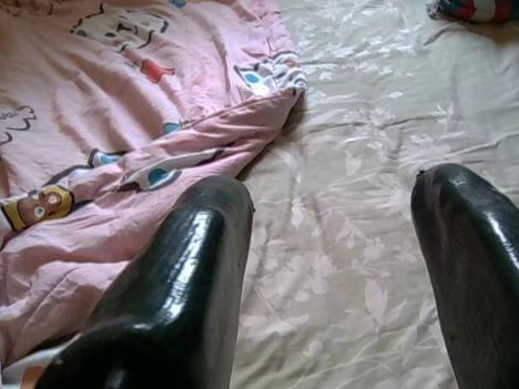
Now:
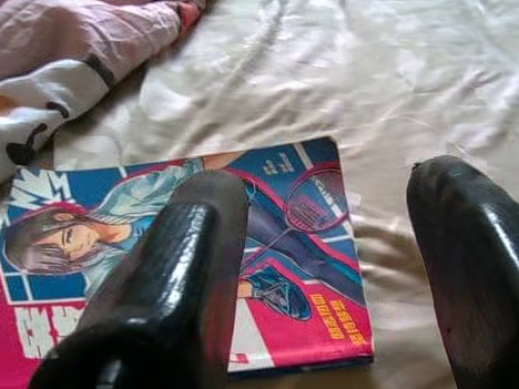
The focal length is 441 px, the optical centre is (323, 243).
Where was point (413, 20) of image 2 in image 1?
[378, 241]
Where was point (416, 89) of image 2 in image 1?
[381, 326]
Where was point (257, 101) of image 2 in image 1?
[251, 343]
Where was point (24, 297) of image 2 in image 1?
out of view
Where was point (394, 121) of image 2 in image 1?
[364, 365]
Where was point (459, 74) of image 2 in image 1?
[416, 308]
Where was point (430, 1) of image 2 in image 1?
[393, 218]
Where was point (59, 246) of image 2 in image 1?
out of view
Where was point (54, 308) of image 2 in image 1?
out of view
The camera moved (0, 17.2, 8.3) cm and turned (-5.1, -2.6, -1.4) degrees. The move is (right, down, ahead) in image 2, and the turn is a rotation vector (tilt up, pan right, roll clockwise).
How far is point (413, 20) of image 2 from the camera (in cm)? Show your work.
Same point in image 1: (378, 241)
Lens distortion: small
Corrected for the turn = (378, 241) rotated by (5.1, 2.6, 1.4) degrees = (399, 203)
Shift in y = 203 - 20 = 183 px
Pixels from centre = 203 - 243 = -40 px
Depth = (focal length × move down - pixels from centre × move ahead) / shift = (441 × 17.2 - (-40) × 8.3) / 183 = (7585.2 - (-332)) / 183 = 7917.2 / 183 = 43.3 cm
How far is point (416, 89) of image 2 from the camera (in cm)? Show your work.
Same point in image 1: (381, 326)
Lens distortion: small
Corrected for the turn = (381, 326) rotated by (5.1, 2.6, 1.4) degrees = (399, 288)
Shift in y = 288 - 89 = 199 px
Pixels from centre = 288 - 243 = 45 px
Depth = (focal length × move down - pixels from centre × move ahead) / shift = (441 × 17.2 - 45 × 8.3) / 199 = (7585.2 - 373.5) / 199 = 7211.7 / 199 = 36.2 cm
